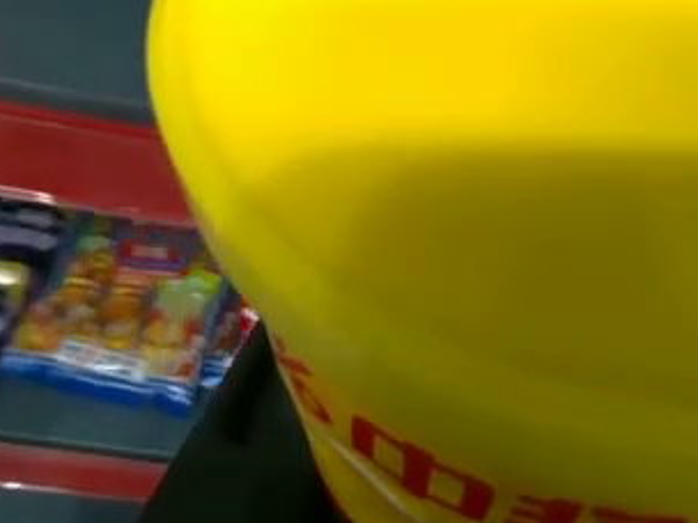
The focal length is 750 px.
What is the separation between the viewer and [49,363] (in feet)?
2.23

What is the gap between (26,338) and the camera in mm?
690

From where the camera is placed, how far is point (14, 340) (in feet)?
2.27

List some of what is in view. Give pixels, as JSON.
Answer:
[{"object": "yellow-lidded can", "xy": [648, 180]}]

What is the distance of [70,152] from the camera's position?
319mm

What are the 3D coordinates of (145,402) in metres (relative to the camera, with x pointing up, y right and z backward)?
(-0.121, -0.169, -0.678)

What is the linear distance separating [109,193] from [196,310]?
15.58 inches

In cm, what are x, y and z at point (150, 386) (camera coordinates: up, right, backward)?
(-10.7, -16.4, -67.2)

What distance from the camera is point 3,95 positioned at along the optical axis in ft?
1.06

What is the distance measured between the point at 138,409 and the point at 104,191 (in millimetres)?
395

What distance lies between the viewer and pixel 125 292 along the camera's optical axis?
712 mm

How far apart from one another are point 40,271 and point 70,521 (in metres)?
0.43

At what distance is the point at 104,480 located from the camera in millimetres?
674

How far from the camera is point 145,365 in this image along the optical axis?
26.71 inches
